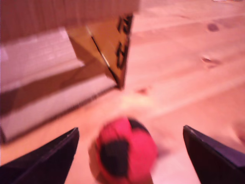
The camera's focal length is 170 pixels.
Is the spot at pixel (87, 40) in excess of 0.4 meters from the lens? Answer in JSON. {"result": false}
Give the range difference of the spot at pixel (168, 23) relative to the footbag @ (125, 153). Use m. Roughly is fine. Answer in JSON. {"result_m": 0.25}
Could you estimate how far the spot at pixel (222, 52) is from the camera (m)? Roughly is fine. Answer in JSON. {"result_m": 0.32}
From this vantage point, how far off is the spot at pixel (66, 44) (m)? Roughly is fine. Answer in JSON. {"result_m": 0.21}
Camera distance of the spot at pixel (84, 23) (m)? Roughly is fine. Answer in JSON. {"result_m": 0.13}
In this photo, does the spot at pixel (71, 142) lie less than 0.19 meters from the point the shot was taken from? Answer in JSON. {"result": true}
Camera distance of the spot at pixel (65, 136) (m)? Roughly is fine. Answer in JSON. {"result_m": 0.11}
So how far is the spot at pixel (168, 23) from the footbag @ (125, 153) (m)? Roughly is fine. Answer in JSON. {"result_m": 0.34}
